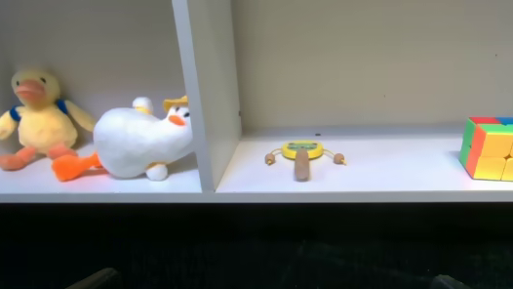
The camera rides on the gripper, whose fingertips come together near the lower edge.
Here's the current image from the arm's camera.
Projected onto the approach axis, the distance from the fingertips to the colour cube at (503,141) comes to 0.205 m.
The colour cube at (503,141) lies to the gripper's right.
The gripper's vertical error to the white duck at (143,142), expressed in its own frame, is 0.048 m down.
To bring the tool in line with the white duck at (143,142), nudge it left.
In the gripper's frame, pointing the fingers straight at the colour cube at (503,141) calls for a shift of 0.207 m to the right and 0.034 m down.
